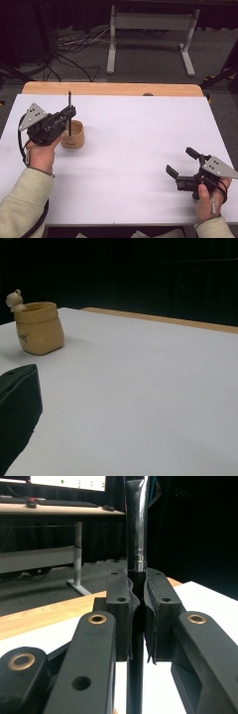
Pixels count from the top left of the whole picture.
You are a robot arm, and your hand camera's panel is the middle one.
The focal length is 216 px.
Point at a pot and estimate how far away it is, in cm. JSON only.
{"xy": [39, 327], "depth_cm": 35.5}
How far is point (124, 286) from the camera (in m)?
1.420
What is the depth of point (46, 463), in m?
0.176
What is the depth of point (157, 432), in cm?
19.8
